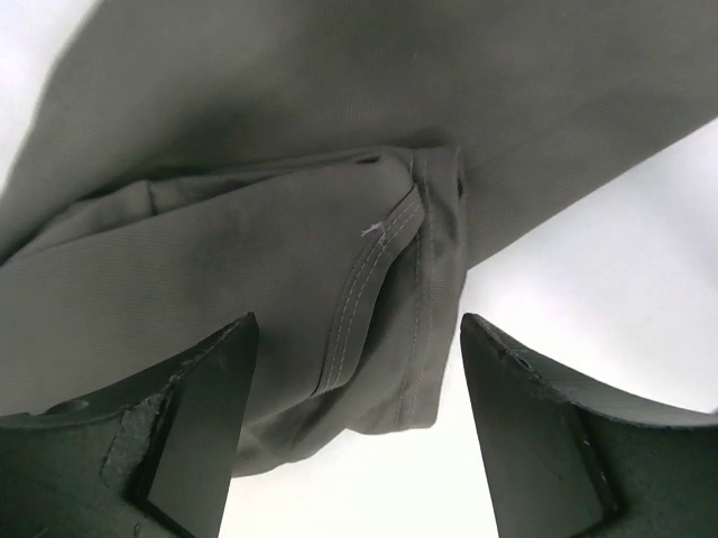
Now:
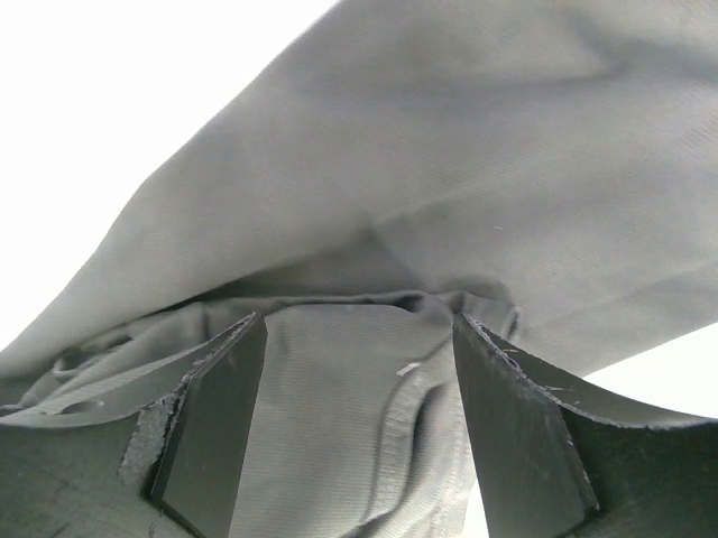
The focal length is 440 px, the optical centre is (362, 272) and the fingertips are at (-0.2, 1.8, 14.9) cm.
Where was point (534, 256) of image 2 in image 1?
[463, 83]
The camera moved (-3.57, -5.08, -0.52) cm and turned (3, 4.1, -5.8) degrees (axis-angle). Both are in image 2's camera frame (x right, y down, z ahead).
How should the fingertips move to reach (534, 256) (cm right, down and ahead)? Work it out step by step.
Match in image 1: (463, 83)
Lens distortion: small
With the camera's turn undone = (463, 83) rotated by (-3, -4.1, 5.8) degrees = (445, 121)
Parallax in y = 121 - 256 = -135 px
Pixels from centre = 121 - 272 = -151 px
Depth = (focal length * move down - pixels from centre * move ahead) / parallax = (440 * (-5.08) - (-151) * (-0.52)) / (-135) = (-2235.2 - 78.52) / (-135) = -2313.72 / (-135) = 17.1 cm
Right of the camera = (x - centre x) * depth / focal length = (534 - 362) * 17.1 / 440 = 6.7 cm
Down from the camera = (y - centre y) * depth / focal length = (256 - 272) * 17.1 / 440 = -0.6 cm
Offset = (right, down, depth) - fingertips = (6.7, -0.6, 17.1) - (-0.2, 1.8, 14.9) = (6.9, -2.4, 2.2) cm
Between the fingers? no
